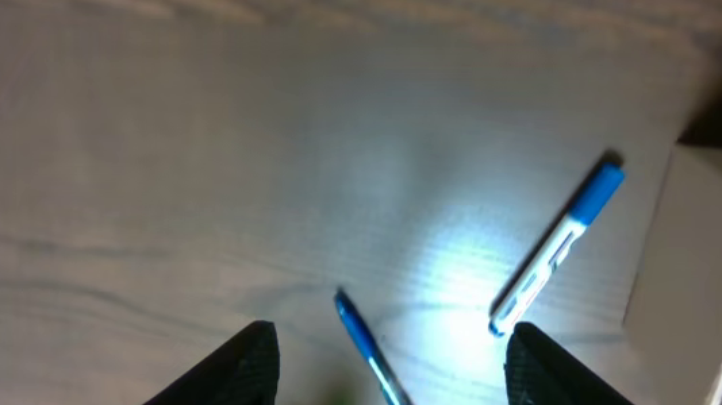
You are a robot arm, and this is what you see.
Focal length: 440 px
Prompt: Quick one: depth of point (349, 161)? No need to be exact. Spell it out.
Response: Two hundred ninety-three millimetres

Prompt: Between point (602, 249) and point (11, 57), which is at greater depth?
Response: Point (11, 57)

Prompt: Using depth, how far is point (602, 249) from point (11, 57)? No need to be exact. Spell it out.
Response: Four hundred thirty millimetres

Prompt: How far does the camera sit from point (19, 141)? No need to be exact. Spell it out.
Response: Three hundred fifty-three millimetres

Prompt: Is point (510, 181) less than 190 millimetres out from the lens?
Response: No

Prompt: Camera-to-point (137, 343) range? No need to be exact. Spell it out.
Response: Four hundred fourteen millimetres

